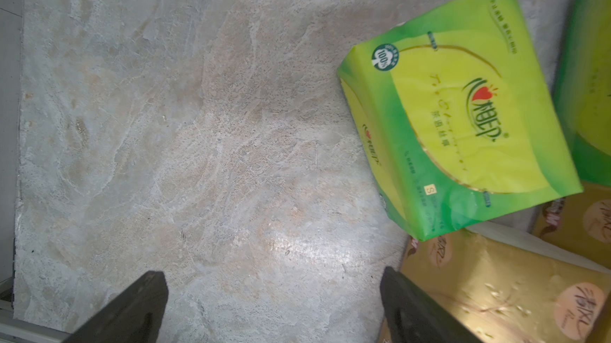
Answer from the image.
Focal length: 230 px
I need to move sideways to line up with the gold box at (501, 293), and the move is 13.4 cm right.
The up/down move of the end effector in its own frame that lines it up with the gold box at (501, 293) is 4.8 cm down.
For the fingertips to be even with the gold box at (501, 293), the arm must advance 2.4 cm.
